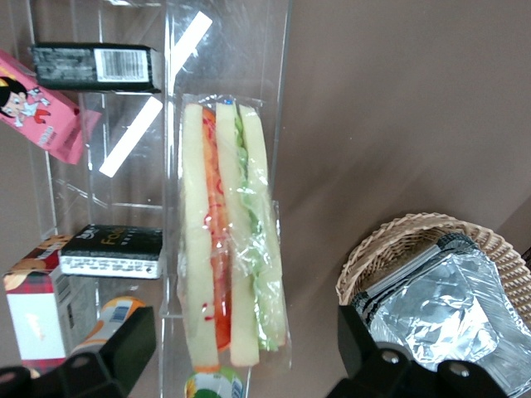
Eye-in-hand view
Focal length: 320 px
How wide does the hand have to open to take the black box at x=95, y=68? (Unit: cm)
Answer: approximately 3.0 cm
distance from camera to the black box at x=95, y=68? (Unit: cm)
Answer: approximately 20.5 cm
